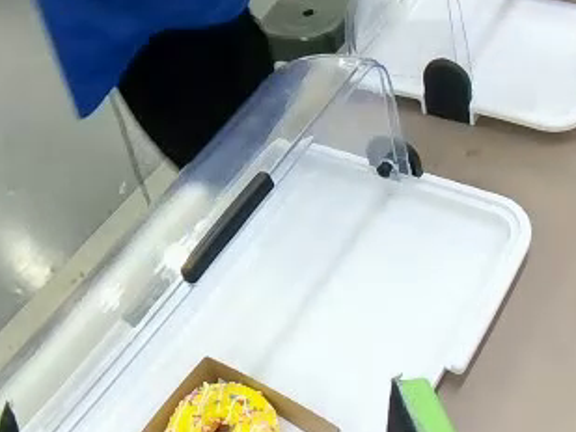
**how far away is the spot at pixel x=32, y=53 from the camera in this shot**
That's 301.0 cm.

**Give the depth of the spot at pixel x=6, y=287 relative to the camera.**
Depth: 203.2 cm.

**Please tell me the depth of the spot at pixel x=317, y=103 as seen from the camera.**
The camera is 51.9 cm from the spot at pixel x=317, y=103.

**How much distance lies between the spot at pixel x=32, y=53 and the spot at pixel x=10, y=144, point to point?**
Approximately 69.3 cm.

**the spot at pixel x=10, y=144 further than 350 cm from cam**
no

**Which lies at the greater depth: the spot at pixel x=375, y=418 or the spot at pixel x=232, y=308?**
I think the spot at pixel x=232, y=308.

